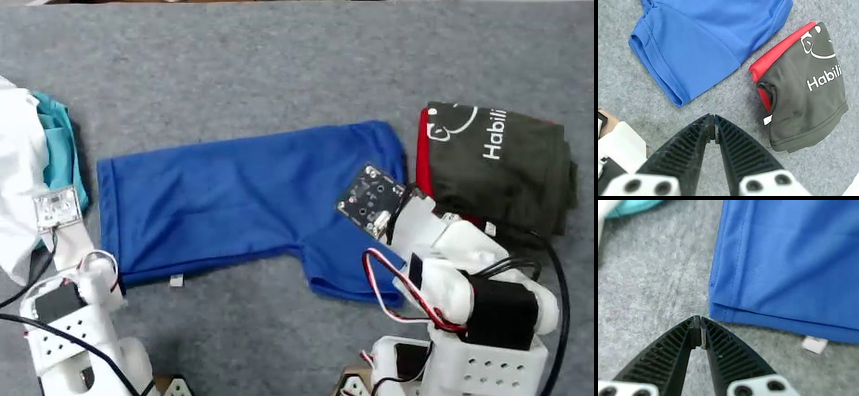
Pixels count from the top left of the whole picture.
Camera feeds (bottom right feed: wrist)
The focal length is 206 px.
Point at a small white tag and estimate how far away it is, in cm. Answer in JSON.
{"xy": [815, 344], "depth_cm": 14.4}
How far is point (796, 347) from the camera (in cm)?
14.6
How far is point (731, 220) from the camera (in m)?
0.138
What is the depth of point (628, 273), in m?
0.155
